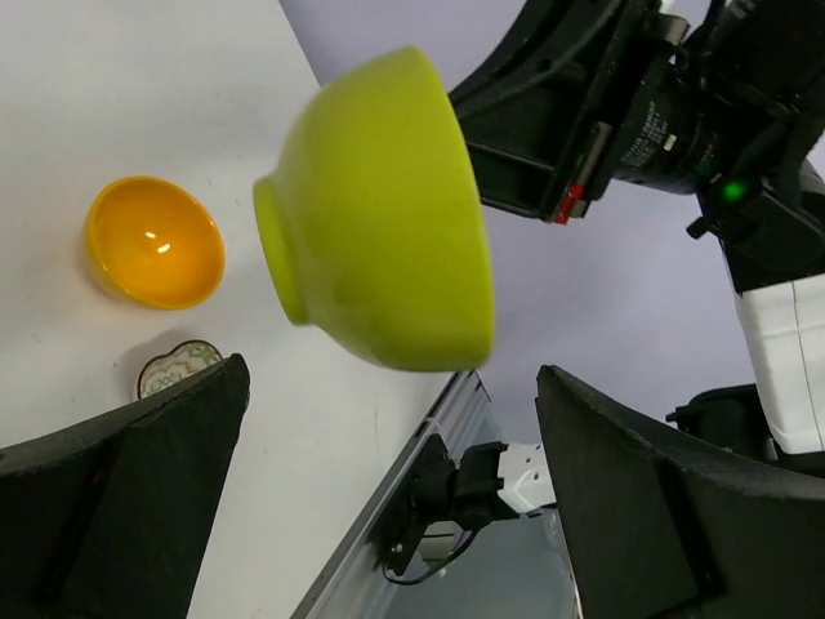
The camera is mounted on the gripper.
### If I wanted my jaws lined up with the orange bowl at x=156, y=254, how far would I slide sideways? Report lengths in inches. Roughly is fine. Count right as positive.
-9

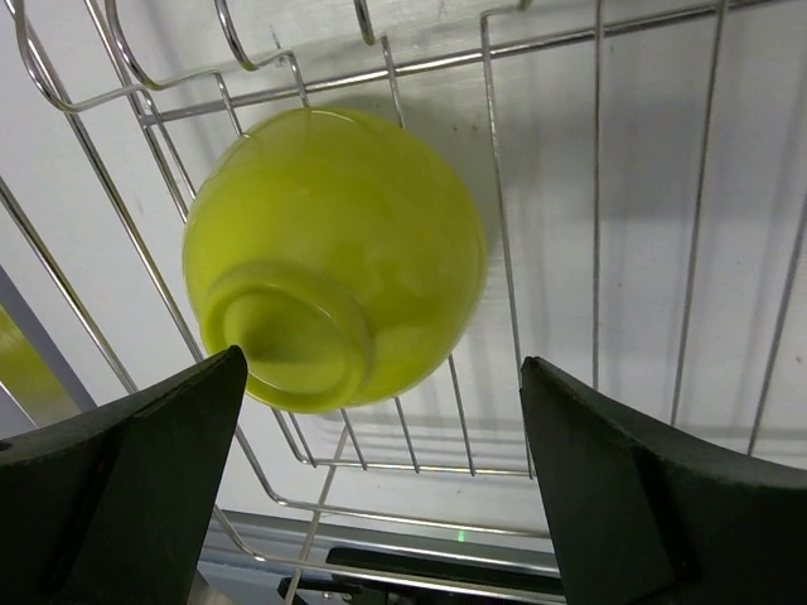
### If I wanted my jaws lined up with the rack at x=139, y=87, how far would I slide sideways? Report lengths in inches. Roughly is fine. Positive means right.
-4

